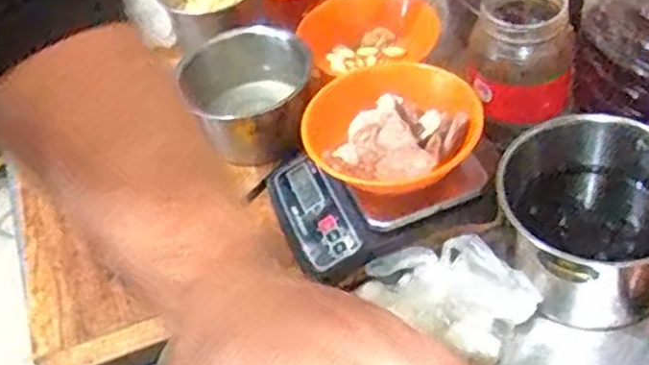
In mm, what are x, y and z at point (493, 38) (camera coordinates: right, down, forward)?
(158, -133, 688)

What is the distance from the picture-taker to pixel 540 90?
27.00 inches

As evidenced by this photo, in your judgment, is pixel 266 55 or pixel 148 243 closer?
pixel 148 243

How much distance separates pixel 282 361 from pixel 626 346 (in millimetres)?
416

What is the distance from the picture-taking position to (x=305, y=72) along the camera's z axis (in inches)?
31.00

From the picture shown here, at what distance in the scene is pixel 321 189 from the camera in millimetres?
713

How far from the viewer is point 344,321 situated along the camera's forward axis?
0.315m

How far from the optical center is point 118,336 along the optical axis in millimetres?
631

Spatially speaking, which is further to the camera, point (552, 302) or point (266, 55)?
point (266, 55)

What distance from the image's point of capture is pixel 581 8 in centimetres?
66.9

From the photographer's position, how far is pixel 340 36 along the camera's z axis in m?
0.853

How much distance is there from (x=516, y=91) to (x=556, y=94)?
0.122 ft

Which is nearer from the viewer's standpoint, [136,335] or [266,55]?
[136,335]

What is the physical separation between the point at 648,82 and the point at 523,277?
0.200 meters

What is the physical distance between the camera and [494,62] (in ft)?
2.299

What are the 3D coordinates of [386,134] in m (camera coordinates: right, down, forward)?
(0.050, -0.038, 0.604)

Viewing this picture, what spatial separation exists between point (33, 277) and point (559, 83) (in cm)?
51.3

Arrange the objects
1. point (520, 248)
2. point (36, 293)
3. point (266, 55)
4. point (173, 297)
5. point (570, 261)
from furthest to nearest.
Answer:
point (266, 55) > point (36, 293) > point (520, 248) > point (570, 261) > point (173, 297)

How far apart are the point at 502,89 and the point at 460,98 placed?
7.2 centimetres

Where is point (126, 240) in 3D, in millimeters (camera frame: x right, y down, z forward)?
(-90, 26, 349)

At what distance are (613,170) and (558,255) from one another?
13.9 centimetres

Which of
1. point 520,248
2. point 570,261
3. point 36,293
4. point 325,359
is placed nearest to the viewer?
point 325,359

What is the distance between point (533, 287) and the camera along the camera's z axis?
24.21 inches
